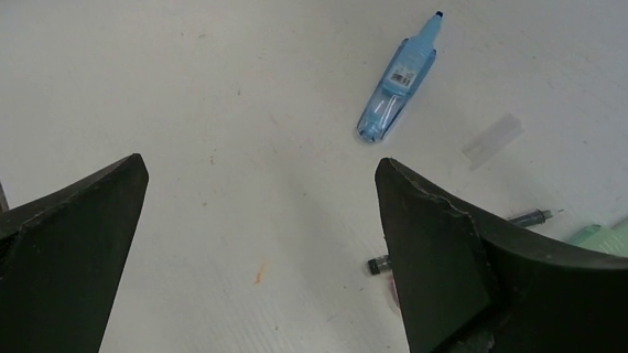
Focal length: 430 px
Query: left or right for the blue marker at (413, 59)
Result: Right.
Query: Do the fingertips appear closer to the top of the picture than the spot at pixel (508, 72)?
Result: No.
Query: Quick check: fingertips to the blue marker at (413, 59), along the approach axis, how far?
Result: Approximately 5.8 inches.
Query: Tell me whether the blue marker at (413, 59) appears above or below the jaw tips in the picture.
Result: Above.
